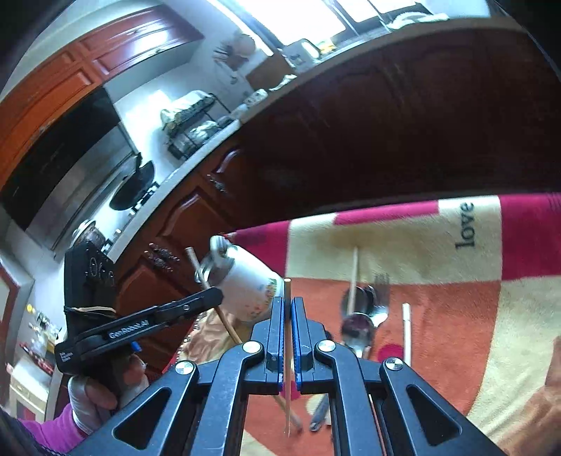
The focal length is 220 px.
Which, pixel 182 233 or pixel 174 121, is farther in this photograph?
pixel 174 121

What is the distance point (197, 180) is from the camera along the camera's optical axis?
89.6 centimetres

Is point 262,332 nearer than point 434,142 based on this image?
Yes

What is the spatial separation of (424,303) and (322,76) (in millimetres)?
858

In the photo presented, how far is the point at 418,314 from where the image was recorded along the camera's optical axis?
204 millimetres

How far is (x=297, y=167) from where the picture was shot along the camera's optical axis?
1131mm

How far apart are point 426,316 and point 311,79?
0.90 m

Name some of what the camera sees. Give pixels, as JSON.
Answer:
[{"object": "pale thin chopstick", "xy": [288, 386]}]

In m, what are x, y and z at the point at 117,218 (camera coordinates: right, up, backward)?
(-1.022, 0.192, -1.052)

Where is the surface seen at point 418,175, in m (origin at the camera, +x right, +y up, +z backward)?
(0.614, 0.332, -0.796)

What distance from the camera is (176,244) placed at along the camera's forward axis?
0.84 m

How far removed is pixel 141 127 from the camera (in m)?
1.09

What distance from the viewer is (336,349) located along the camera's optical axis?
0.08 meters

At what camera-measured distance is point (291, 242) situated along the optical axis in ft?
1.27

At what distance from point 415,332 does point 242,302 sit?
0.24 m

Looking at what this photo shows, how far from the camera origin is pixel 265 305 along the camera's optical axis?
33.3 centimetres

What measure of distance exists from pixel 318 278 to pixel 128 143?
4.612 ft

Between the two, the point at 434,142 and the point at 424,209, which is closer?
the point at 424,209
